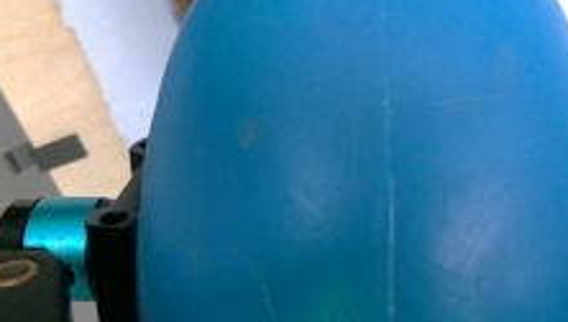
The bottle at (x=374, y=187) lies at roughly 0.065m from the camera.
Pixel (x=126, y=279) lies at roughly 0.087m from the camera.
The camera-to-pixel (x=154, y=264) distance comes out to 0.074m.
